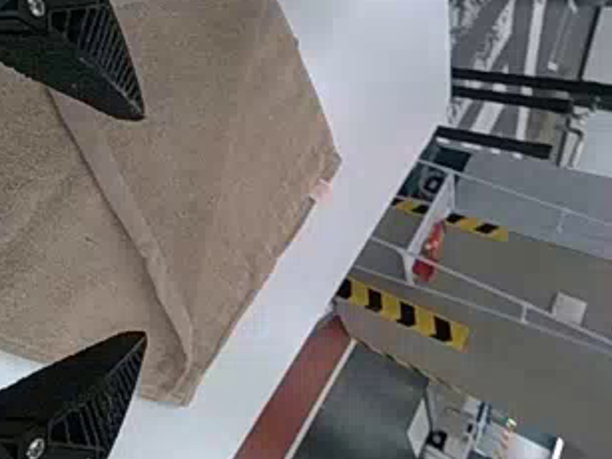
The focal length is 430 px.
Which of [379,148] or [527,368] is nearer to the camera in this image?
[379,148]

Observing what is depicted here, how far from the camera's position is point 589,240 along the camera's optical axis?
7.092 feet

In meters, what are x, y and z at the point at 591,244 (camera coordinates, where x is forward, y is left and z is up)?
(2.153, -1.450, -0.076)

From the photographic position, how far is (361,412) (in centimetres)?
389.2

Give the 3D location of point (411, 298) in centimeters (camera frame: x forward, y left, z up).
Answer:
(223.0, -54.7, -35.5)

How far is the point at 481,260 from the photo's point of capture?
2.275 metres

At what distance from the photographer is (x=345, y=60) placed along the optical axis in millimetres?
489

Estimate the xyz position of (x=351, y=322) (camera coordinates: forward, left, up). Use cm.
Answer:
(274.7, -29.2, -58.7)

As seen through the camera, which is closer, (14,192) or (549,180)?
(14,192)

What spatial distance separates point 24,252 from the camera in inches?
10.29

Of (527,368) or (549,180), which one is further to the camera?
(549,180)

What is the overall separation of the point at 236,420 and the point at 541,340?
6.031ft

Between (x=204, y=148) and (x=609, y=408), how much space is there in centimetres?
212.1

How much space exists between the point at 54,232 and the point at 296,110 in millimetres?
253

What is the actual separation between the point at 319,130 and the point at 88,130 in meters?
0.267

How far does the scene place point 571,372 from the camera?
1.828 metres

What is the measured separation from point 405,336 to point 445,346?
266 mm

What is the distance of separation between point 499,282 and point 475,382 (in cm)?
60.5

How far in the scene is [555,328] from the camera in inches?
76.55

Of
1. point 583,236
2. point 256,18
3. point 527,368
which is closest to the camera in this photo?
point 256,18

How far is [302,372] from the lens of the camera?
102.56 inches

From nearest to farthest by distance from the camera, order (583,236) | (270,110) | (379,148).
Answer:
1. (270,110)
2. (379,148)
3. (583,236)

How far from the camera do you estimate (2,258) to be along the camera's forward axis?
25.2cm
